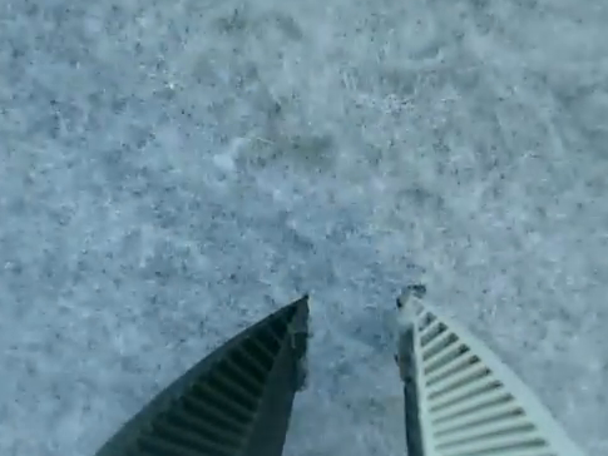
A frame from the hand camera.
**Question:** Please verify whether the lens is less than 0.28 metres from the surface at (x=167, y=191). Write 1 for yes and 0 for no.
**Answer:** 1

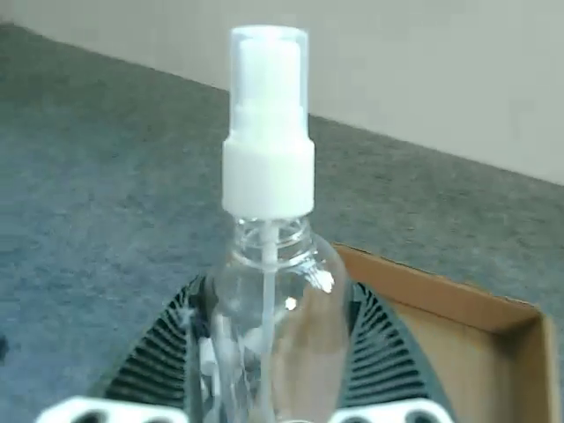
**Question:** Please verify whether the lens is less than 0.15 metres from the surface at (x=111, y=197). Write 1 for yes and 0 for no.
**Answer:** 0

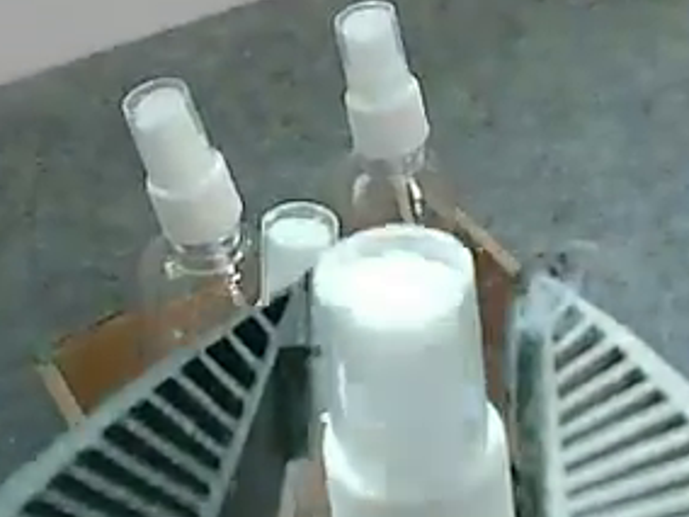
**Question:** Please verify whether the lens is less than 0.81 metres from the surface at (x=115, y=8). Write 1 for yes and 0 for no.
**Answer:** 1

